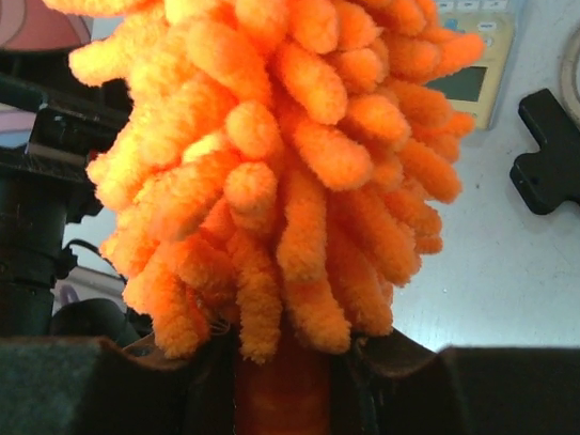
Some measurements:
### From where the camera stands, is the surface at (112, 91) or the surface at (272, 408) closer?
The surface at (272, 408)

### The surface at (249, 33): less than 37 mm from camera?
No

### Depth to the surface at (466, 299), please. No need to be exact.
Around 275 mm

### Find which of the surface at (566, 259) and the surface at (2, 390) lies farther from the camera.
The surface at (566, 259)

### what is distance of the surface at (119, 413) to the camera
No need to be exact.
Around 39 mm

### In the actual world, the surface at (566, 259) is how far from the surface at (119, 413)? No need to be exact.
Around 276 mm

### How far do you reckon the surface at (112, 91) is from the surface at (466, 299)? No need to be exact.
Around 252 mm

